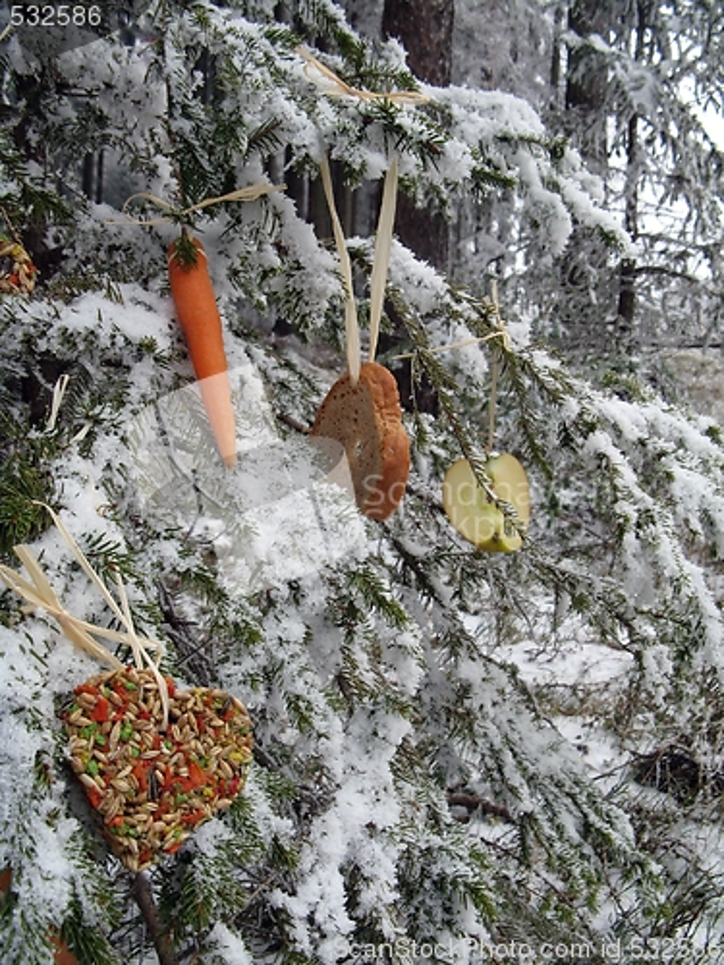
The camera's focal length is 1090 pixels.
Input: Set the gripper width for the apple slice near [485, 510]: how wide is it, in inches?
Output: about 2.6 in
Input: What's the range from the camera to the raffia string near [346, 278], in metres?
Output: about 0.761 m
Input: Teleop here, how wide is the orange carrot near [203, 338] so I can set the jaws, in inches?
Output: about 1.0 in
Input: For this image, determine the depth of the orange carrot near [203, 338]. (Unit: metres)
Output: about 0.726 m
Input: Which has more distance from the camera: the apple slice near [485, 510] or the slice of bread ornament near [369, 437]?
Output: the apple slice
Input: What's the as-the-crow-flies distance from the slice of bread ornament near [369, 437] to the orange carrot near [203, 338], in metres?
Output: about 0.129 m
